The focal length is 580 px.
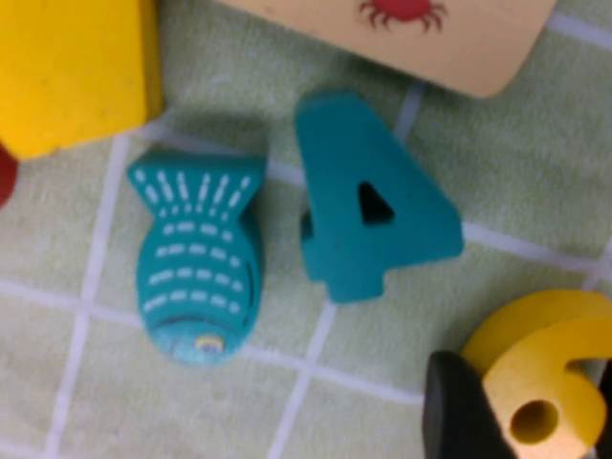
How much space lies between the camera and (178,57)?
0.378ft

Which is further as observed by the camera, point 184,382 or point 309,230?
point 184,382

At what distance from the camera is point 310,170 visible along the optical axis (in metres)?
0.11

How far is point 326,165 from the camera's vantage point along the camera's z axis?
10.9 centimetres

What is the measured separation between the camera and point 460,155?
123mm

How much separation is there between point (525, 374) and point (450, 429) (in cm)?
3.8

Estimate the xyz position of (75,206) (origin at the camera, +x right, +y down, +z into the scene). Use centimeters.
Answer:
(-4.9, -0.7, 12.7)

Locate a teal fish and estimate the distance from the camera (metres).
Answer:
(197,258), 0.117 metres

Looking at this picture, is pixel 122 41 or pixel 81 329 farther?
pixel 81 329

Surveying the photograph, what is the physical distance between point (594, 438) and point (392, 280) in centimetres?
5.1

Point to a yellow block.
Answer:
(72, 68)

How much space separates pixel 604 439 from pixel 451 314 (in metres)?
0.04

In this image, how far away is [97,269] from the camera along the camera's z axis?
133mm

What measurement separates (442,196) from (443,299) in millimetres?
33

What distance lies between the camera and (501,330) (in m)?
0.12

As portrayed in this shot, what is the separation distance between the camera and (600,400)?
0.12 metres

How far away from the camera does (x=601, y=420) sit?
0.11m

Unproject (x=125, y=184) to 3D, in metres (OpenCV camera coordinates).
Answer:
(-0.037, -0.011, 0.125)

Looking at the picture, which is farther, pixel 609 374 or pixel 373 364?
pixel 373 364
